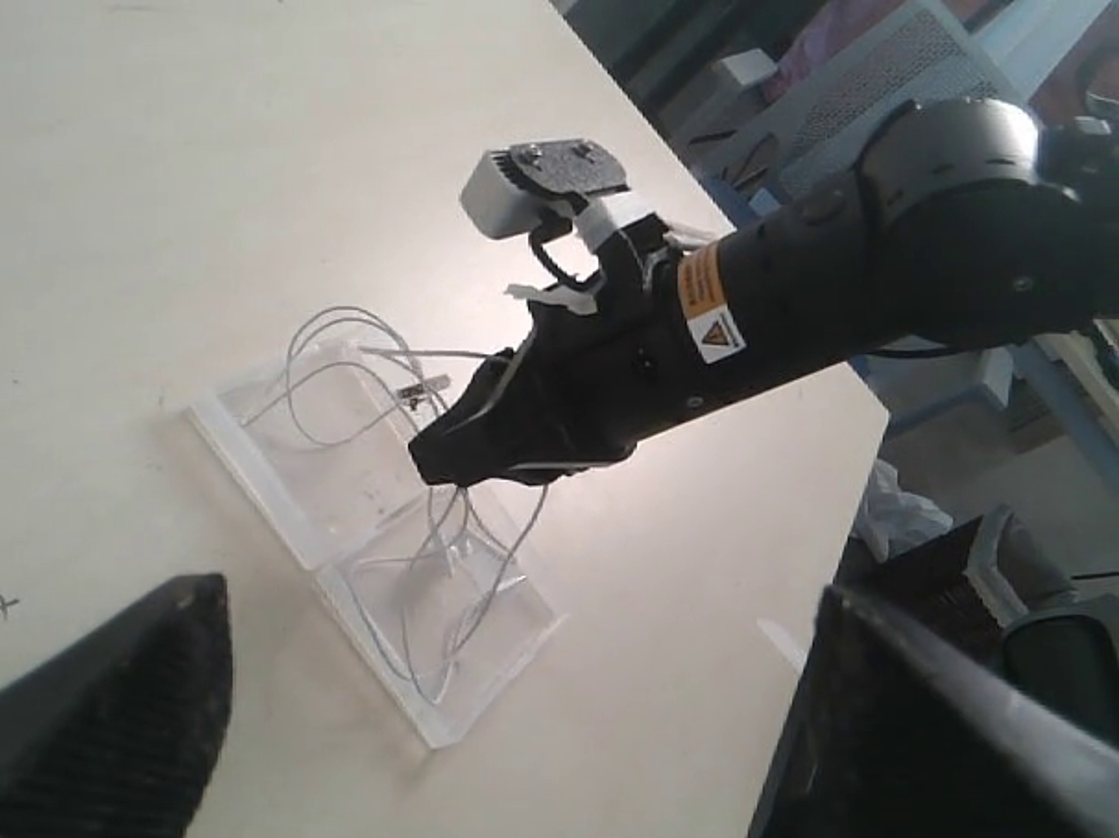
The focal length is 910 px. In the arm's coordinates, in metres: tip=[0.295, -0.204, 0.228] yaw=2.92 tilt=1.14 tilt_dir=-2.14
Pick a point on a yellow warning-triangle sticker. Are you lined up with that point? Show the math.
Yellow warning-triangle sticker: at (711, 333)
Where the gripper would land if lowered straight down: below the image
Error right in the image ≈ 0.114 m
Error up in the image ≈ 0.155 m
Image right, in the arm's axes = (cos(yaw), sin(yaw)) = (cos(2.92), sin(2.92)) = (-0.976, 0.220)
Image up, in the arm's axes = (-sin(yaw), cos(yaw)) = (-0.220, -0.976)
Move = error right × image right + error up × image up = 0.114 × (-0.976, 0.220) + 0.155 × (-0.220, -0.976) = (-0.145, -0.126) m
Goal = tip + move = (0.295, -0.204) + (-0.145, -0.126) = (0.150, -0.330) m
Distance to move = √((-0.145)² + (-0.126)²) = 0.192 m
Lined up (within 0.02 m)? 0.192 ≥ 0.02, so no
